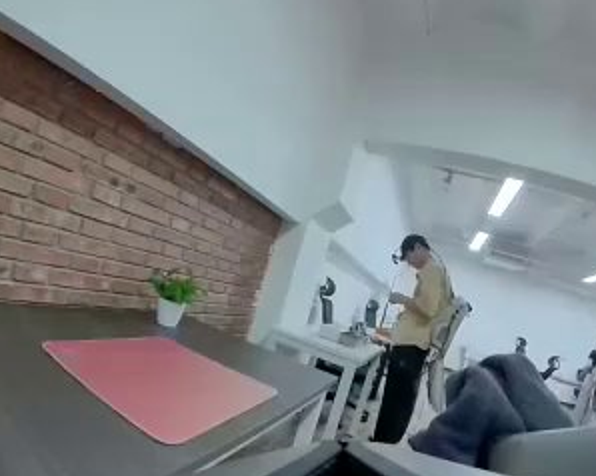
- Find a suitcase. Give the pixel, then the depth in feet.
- There isn't a suitcase in this view.
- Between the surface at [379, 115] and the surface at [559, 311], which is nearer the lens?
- The nearer to the camera, of the surface at [559, 311] and the surface at [379, 115], is the surface at [379, 115].
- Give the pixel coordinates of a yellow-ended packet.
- I can't spot any yellow-ended packet.
